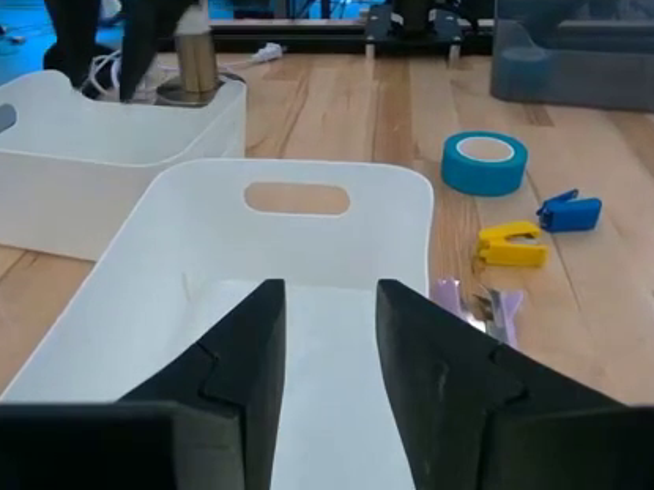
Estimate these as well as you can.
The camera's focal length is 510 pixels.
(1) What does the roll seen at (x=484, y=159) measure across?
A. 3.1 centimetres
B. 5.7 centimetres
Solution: B
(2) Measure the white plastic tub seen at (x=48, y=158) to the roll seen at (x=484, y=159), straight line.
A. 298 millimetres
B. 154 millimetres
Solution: A
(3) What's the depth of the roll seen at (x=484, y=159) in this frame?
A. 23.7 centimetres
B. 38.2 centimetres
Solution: B
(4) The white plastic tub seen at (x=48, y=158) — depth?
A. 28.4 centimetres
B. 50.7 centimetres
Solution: A
